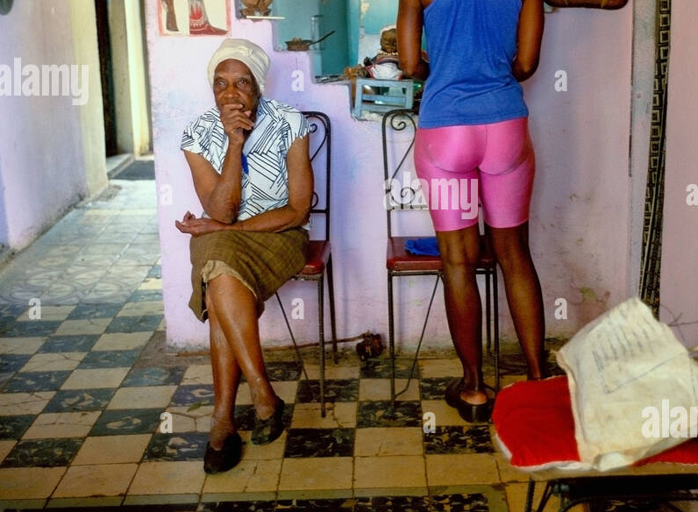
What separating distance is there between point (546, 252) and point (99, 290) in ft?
7.83

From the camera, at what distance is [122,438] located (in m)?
3.30

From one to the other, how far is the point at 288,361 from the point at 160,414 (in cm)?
64

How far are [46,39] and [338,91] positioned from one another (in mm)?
3401

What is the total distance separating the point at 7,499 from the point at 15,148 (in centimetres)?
332

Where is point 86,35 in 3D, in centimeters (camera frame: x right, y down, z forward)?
(-202, -171, 739)

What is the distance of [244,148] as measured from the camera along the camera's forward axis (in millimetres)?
3289

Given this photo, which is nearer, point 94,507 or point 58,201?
point 94,507

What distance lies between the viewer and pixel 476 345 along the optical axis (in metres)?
3.28

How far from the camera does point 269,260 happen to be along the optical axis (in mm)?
3226

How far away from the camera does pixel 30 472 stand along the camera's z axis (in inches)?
122

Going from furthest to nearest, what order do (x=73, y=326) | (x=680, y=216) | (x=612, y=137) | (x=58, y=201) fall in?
1. (x=58, y=201)
2. (x=73, y=326)
3. (x=612, y=137)
4. (x=680, y=216)

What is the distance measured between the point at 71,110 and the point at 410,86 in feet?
13.0

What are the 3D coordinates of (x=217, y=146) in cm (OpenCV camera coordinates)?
(-46, -38, 331)

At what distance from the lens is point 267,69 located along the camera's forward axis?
336cm

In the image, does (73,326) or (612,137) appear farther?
(73,326)

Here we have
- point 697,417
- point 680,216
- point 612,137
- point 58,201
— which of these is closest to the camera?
point 697,417

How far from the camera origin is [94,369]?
391 centimetres

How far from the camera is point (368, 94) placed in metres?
3.72

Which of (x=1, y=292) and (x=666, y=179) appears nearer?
(x=666, y=179)

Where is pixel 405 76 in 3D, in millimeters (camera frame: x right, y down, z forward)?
(213, -673, 3485)

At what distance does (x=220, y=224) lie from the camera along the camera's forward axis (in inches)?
129

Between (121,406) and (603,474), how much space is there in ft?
7.13
